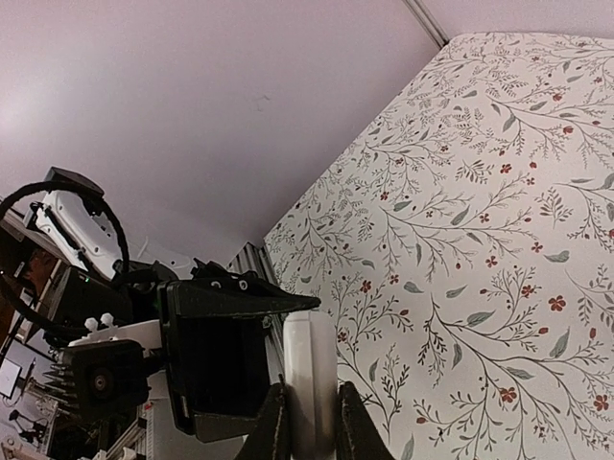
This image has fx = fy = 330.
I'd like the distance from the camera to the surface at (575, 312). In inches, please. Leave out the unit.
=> 8.7
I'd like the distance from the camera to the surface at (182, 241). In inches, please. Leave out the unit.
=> 30.1
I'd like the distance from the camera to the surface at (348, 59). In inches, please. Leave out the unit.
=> 27.3
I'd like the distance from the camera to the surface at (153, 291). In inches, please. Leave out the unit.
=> 11.0
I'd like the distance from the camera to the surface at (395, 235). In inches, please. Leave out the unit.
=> 18.1
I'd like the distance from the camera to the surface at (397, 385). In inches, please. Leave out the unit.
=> 12.6
